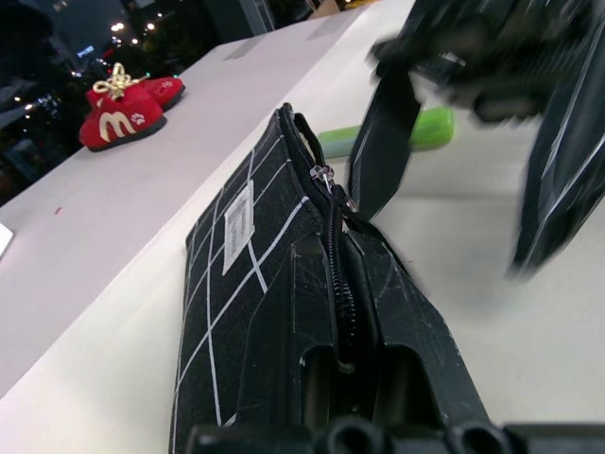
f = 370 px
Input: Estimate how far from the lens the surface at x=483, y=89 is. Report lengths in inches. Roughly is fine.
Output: Its depth is about 6 in.
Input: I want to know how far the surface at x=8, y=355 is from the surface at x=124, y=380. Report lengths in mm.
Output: They're about 128 mm apart.
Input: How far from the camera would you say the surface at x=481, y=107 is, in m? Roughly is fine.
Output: The camera is 0.15 m from the surface at x=481, y=107.
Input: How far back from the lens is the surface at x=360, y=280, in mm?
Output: Its depth is about 74 mm.
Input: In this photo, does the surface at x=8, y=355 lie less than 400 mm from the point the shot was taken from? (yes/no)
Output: yes
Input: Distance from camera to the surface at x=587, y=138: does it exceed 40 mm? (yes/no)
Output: yes
